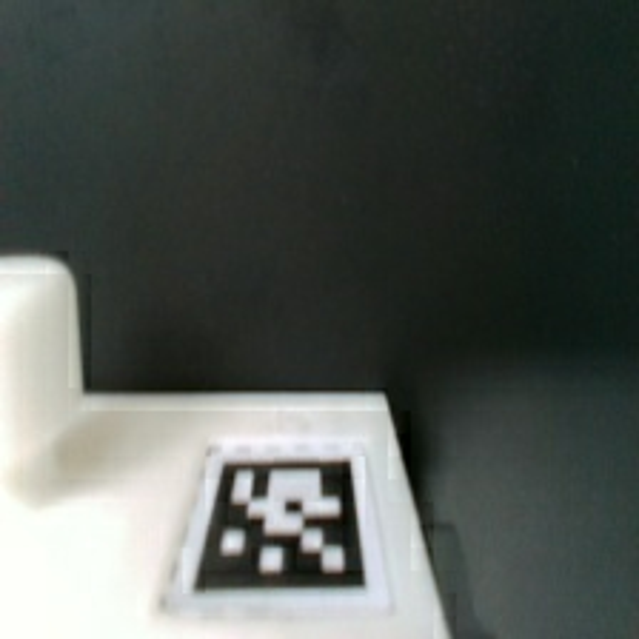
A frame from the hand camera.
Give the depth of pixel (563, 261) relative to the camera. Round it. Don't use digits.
Eight centimetres.

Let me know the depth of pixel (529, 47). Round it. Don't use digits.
Eight centimetres.

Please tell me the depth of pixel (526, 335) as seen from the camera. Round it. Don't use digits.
Eight centimetres.

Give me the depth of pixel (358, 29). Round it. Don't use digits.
Eight centimetres.

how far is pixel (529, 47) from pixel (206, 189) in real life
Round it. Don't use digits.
Six centimetres.

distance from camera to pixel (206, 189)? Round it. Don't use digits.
Eight centimetres.

